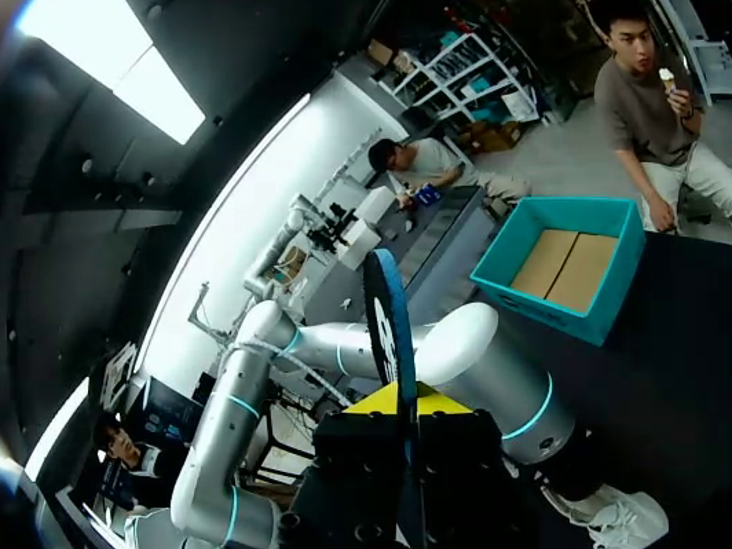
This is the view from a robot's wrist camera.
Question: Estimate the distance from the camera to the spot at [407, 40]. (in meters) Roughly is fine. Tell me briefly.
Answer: I'd say 2.8 m.

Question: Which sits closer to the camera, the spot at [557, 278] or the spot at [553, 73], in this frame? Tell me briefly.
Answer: The closer one is the spot at [557, 278].

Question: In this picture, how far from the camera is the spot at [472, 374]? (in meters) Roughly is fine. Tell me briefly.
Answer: 0.2 m, roughly.

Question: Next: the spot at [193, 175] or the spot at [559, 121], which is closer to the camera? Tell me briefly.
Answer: Going with the spot at [559, 121].

